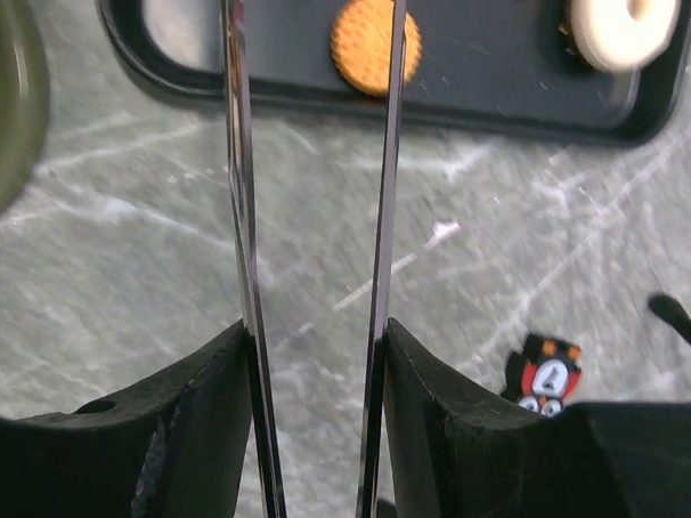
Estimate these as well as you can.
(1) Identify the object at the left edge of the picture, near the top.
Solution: It is a green, rounded object with a smooth rim, only partly in view.
(2) In this picture, how far from the camera is the round orange biscuit at pixel <377, 47>?
Solution: 234 mm
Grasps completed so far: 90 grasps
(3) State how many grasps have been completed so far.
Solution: 90 grasps
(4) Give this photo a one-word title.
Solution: Gripper
(5) Sideways distance, fingertips to the round orange biscuit at pixel <377, 47>?
Solution: 26 mm to the right
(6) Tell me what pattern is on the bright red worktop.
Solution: The worktop is grey, with pale marble-like veins.
